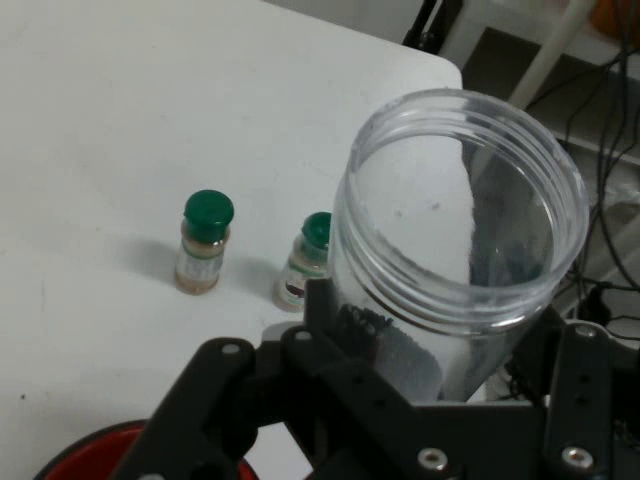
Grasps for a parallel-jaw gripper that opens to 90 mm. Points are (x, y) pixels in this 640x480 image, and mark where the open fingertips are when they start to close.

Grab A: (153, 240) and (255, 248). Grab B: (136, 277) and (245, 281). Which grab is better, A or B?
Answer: A

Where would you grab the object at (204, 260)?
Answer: [[168, 224], [243, 238]]

